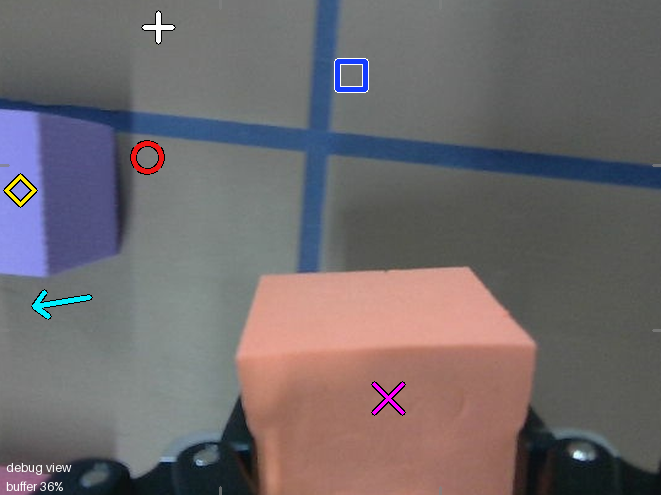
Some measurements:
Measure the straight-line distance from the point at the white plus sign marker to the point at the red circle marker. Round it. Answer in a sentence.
The distance from the point at the white plus sign marker to the point at the red circle marker is 6 centimeters.

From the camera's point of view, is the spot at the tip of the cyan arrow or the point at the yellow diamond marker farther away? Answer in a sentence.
Measured from the camera, the farther of the point at the yellow diamond marker and the spot at the tip of the cyan arrow is the spot at the tip of the cyan arrow.

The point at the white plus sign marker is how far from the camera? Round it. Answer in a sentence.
Along the camera's viewing axis, the point at the white plus sign marker is 26 centimeters out.

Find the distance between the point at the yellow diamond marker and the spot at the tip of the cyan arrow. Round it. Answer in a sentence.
The point at the yellow diamond marker and the spot at the tip of the cyan arrow are 9 centimeters apart.

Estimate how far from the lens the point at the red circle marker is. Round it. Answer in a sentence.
Looking through the camera, the point at the red circle marker is about 27 centimeters away.

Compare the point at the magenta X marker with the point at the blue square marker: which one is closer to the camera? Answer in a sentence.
Comparing the point at the magenta X marker and the point at the blue square marker, the smaller distance from the camera belongs to the point at the magenta X marker.

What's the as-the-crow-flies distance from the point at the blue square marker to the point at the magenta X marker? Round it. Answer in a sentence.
The distance from the point at the blue square marker to the point at the magenta X marker is 17 centimeters.

